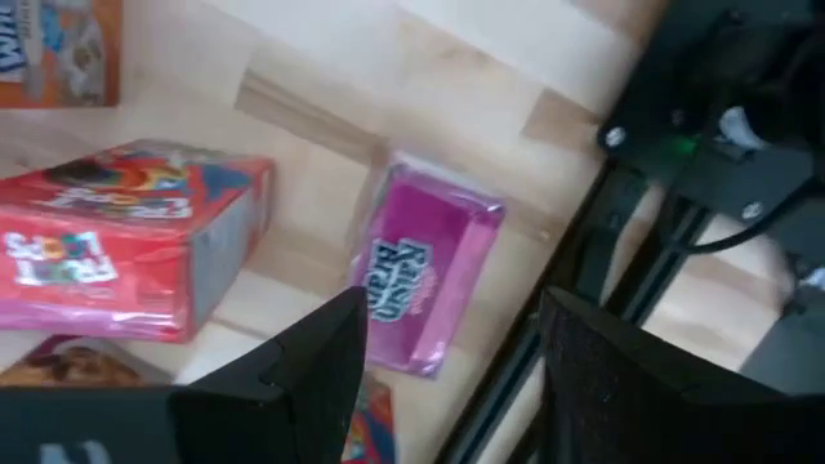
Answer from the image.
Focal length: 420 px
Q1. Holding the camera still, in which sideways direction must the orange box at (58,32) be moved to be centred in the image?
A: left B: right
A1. B: right

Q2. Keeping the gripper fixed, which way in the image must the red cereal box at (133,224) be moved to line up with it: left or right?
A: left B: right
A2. B: right

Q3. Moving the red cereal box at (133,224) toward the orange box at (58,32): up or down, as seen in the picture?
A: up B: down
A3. A: up

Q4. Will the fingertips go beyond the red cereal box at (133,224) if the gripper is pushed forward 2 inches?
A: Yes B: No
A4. A: Yes

